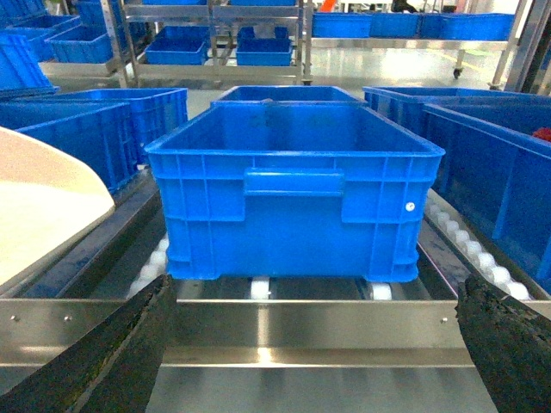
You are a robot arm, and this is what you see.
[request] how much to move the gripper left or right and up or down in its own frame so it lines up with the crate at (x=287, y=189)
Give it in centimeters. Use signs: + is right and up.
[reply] [-0.7, -9.0]
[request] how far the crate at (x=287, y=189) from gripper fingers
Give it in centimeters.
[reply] 26.4
